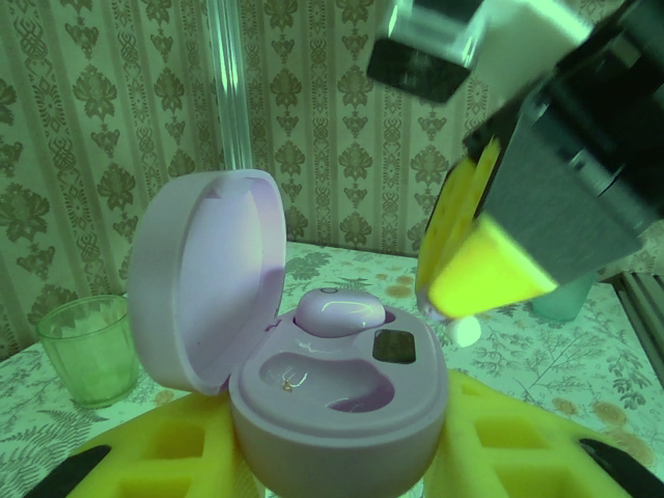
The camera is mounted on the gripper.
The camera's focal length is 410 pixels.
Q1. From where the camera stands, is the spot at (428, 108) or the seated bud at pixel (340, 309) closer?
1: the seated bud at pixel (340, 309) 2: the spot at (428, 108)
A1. 1

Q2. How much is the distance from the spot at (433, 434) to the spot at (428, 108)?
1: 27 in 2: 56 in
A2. 1

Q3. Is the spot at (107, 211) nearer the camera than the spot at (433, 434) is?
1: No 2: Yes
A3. 1

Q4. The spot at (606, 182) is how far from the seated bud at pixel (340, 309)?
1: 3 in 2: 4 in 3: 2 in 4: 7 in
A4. 2

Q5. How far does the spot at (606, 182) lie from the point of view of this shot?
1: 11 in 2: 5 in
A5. 2

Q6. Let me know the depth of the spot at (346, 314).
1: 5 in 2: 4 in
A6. 2

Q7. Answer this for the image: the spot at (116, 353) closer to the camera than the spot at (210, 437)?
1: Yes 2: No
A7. 2

